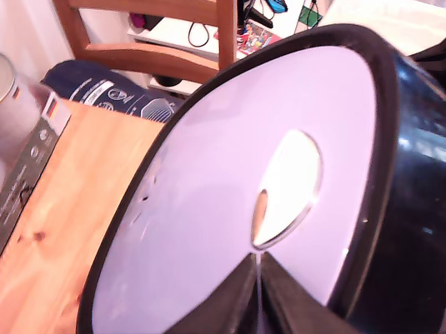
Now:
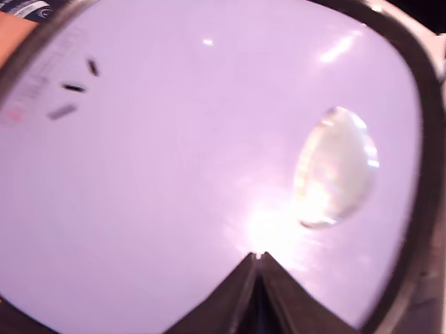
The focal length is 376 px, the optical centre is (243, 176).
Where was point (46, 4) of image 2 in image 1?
[113, 84]
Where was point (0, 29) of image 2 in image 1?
[87, 120]
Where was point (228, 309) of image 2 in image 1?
on the gripper
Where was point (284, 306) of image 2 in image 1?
on the gripper
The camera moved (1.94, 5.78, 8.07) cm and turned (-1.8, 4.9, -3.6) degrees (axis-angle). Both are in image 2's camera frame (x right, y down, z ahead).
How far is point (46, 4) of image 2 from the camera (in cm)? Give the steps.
Match in image 1: (113, 84)
Lens distortion: small
Corrected for the turn = (113, 84) rotated by (1.8, -4.9, 3.6) degrees = (81, 59)
Shift in y = 59 - 4 = 55 px
Pixels from centre = 59 - 176 = -117 px
Depth = (focal length * move down - pixels from centre * move ahead) / shift = (376 * 5.78 - (-117) * 8.07) / 55 = (2173.28 - (-944.19)) / 55 = 3117.47 / 55 = 56.7 cm
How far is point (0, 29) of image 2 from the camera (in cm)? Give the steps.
Match in image 1: (87, 120)
Lens distortion: small
Corrected for the turn = (87, 120) rotated by (1.8, -4.9, 3.6) degrees = (51, 94)
Shift in y = 94 - 29 = 65 px
Pixels from centre = 94 - 176 = -82 px
Depth = (focal length * move down - pixels from centre * move ahead) / shift = (376 * 5.78 - (-82) * 8.07) / 65 = (2173.28 - (-661.74)) / 65 = 2835.02 / 65 = 43.6 cm
